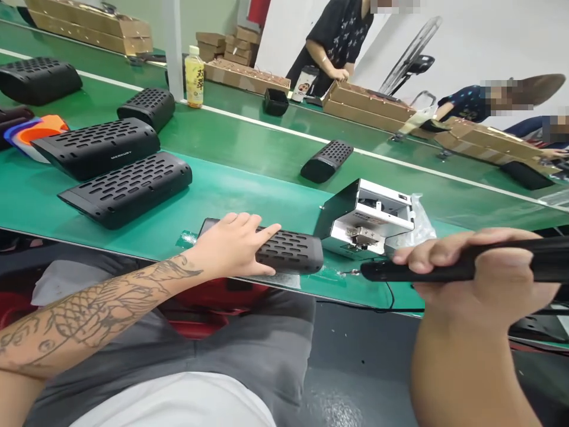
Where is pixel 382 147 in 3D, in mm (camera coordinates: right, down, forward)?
(649, -597, 1435)

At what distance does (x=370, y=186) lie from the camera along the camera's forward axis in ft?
1.479

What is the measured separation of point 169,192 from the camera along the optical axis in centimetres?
37.5

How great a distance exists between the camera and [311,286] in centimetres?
39.7

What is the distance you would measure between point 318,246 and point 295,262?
6.2 cm

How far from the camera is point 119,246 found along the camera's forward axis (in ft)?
0.978

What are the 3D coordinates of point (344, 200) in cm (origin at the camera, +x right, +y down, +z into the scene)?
(17.0, -5.1, 59.4)

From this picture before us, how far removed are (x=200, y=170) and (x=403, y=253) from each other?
1.572 ft

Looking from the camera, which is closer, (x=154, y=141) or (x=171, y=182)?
(x=171, y=182)

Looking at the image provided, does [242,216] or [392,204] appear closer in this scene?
[242,216]

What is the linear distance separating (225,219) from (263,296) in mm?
414

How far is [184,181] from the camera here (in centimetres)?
39.5

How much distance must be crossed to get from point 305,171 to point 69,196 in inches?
22.89

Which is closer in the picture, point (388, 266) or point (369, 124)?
point (388, 266)

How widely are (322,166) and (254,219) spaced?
15.59 inches

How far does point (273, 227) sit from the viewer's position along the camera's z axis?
334 millimetres

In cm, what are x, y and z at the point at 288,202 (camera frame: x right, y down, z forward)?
(0.8, -3.9, 53.2)

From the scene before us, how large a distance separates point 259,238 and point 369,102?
3.950 feet

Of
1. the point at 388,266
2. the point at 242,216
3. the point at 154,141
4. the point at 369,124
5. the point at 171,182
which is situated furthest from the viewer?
the point at 369,124

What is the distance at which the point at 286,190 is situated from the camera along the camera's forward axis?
554 millimetres

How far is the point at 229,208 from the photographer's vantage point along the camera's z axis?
1.475ft

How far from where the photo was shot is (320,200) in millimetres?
583

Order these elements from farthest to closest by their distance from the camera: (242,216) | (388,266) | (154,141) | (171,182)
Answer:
1. (154,141)
2. (171,182)
3. (242,216)
4. (388,266)
